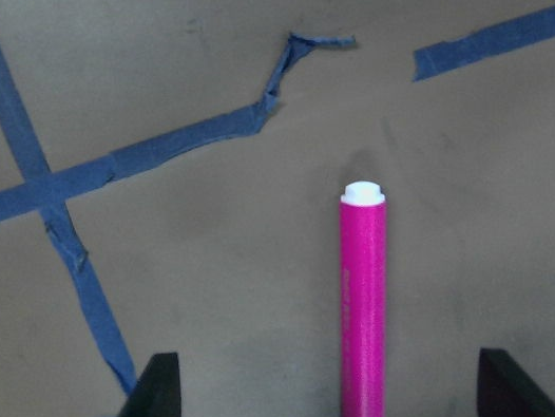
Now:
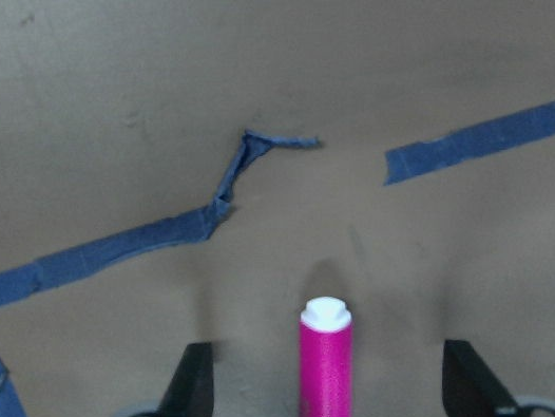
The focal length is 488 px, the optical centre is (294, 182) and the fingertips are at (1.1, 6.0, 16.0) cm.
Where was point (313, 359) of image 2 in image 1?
[352, 231]
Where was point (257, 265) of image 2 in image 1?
[302, 155]
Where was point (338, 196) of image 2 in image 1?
[372, 92]
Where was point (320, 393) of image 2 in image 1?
[359, 260]
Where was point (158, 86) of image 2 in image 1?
out of view
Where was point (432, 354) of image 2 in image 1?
[456, 235]
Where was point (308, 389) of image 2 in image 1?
[348, 259]
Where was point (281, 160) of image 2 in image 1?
[322, 60]
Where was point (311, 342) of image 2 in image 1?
[351, 217]
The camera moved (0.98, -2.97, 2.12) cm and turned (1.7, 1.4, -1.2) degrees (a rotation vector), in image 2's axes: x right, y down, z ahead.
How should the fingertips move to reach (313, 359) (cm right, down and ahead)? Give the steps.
Match in image 1: (352, 231)
Lens distortion: small
With the camera's turn undone = (352, 231) rotated by (-1.7, -1.4, 1.2) degrees = (339, 247)
Disparity in y = 247 - 359 = -112 px
Pixels from centre = 247 - 182 = 65 px
Depth = (focal length * move down - pixels from centre * move ahead) / disparity = (488 * (-2.97) - 65 * 2.12) / (-112) = (-1449.36 - 137.8) / (-112) = -1587.16 / (-112) = 14.2 cm
Right of the camera = (x - centre x) * depth / focal length = (313 - 294) * 14.2 / 488 = 0.6 cm
Down from the camera = (y - centre y) * depth / focal length = (359 - 182) * 14.2 / 488 = 5.2 cm
Offset = (right, down, depth) - fingertips = (0.6, 5.2, 14.2) - (1.1, 6.0, 16.0) = (-0.5, -0.8, -1.8) cm
Between the fingers? maybe
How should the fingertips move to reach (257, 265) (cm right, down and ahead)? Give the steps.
Match in image 1: (302, 155)
Lens distortion: small
With the camera's turn undone = (302, 155) rotated by (-1.7, -1.4, 1.2) degrees = (290, 170)
Disparity in y = 170 - 265 = -95 px
Pixels from centre = 170 - 182 = -12 px
Depth = (focal length * move down - pixels from centre * move ahead) / disparity = (488 * (-2.97) - (-12) * 2.12) / (-95) = (-1449.36 - (-25.44)) / (-95) = -1423.92 / (-95) = 15.0 cm
Right of the camera = (x - centre x) * depth / focal length = (257 - 294) * 15.0 / 488 = -1.1 cm
Down from the camera = (y - centre y) * depth / focal length = (265 - 182) * 15.0 / 488 = 2.6 cm
Offset = (right, down, depth) - fingertips = (-1.1, 2.6, 15.0) - (1.1, 6.0, 16.0) = (-2.2, -3.4, -1.0) cm
Between the fingers? no
